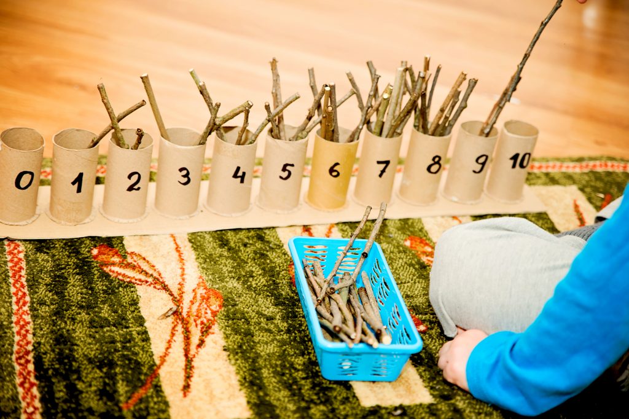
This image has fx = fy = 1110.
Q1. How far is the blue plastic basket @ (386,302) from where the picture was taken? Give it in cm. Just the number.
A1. 112.5

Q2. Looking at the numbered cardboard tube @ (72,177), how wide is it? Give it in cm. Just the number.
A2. 4.5

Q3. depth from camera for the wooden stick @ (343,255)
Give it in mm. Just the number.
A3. 1124

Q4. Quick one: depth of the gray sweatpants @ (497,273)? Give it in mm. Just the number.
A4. 1074

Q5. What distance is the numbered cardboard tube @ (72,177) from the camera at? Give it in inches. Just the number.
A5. 45.8

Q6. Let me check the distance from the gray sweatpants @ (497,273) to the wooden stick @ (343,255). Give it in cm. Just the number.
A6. 15.7

